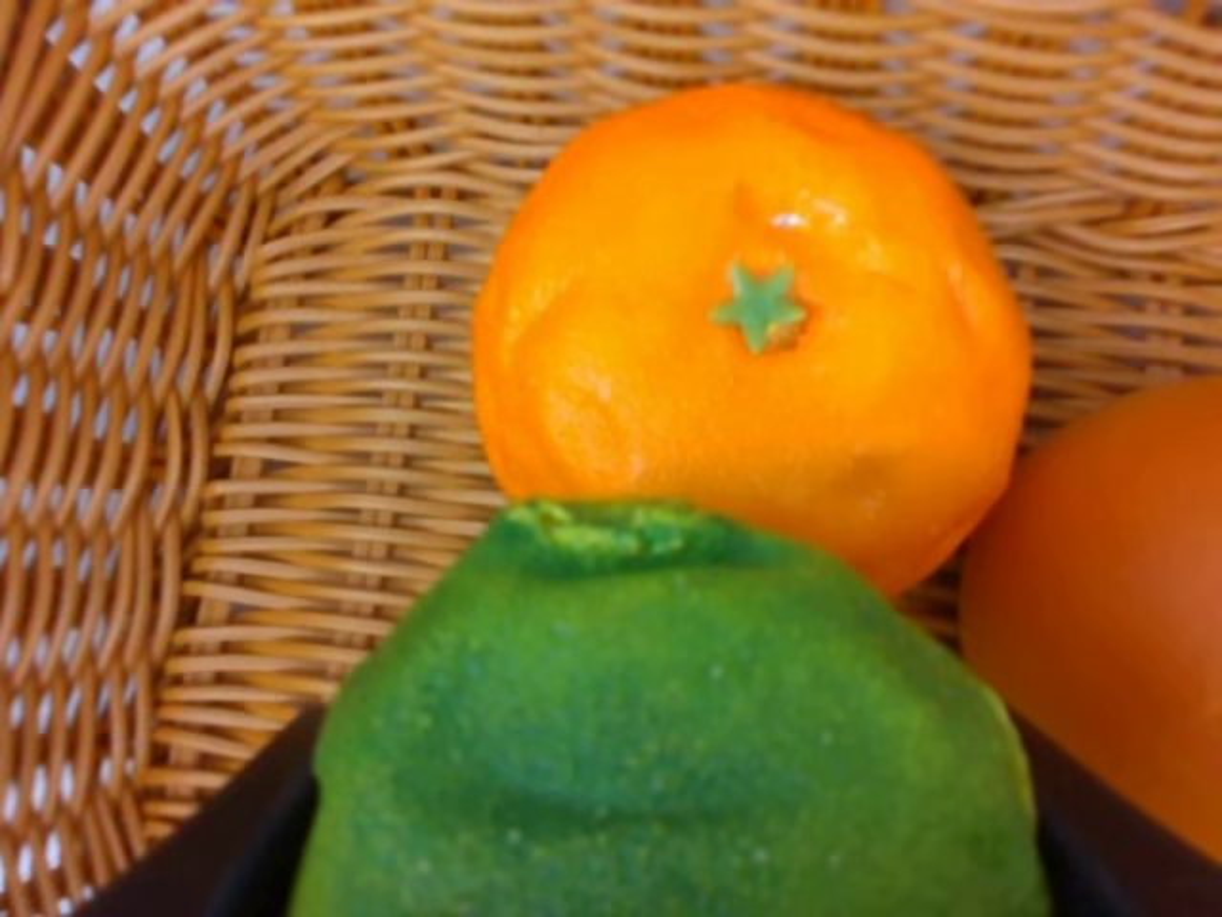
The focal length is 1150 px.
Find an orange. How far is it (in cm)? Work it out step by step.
Location: (749, 316)
Edge pixels: (497, 254), (1025, 386)
Size in the image = sqrt((1025 - 497)^2 + (386 - 254)^2) = 544 px
True size ≈ 6.9 cm
Distance = focal length * true size / size in the image = 1150 * 6.9 / 544 = 14.6 cm
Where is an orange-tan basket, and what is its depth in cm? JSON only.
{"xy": [260, 195], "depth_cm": 20.1}
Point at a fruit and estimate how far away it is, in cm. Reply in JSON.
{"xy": [1093, 577], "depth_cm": 14.5}
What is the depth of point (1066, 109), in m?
0.17
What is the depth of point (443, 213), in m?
0.20
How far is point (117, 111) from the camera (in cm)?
17.6
